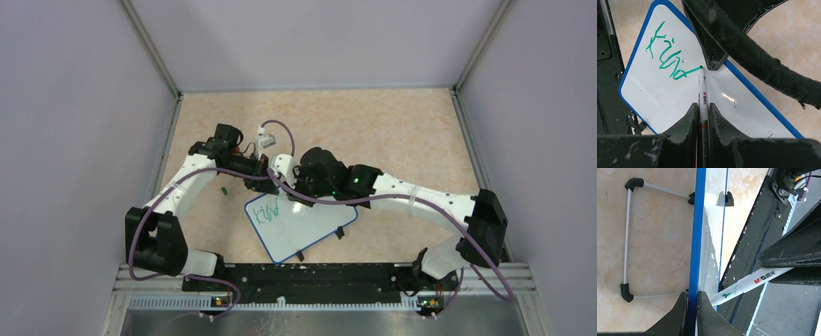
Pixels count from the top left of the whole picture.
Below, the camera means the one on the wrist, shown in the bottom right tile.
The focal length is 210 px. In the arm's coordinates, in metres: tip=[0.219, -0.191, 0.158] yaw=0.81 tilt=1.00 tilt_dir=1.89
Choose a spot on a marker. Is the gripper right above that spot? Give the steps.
Marker: at (755, 280)
Where the gripper would land: (625, 282)
Error right in the picture ~ 0.034 m
Error up in the picture ~ 0.013 m
Picture right, in the arm's axes = (cos(yaw), sin(yaw)) = (cos(0.81), sin(0.81)) = (0.689, 0.724)
Picture up, in the arm's axes = (-sin(yaw), cos(yaw)) = (-0.724, 0.689)
Move = error right * picture right + error up * picture up = 0.034 * (0.689, 0.724) + 0.013 * (-0.724, 0.689) = (0.014, 0.034) m
Target = tip + move = (0.219, -0.191) + (0.014, 0.034) = (0.233, -0.157) m
Length of the move = sqrt(0.014**2 + 0.034**2) = 0.037 m
Lined up (within 0.02 m)? 0.037 >= 0.02, so no
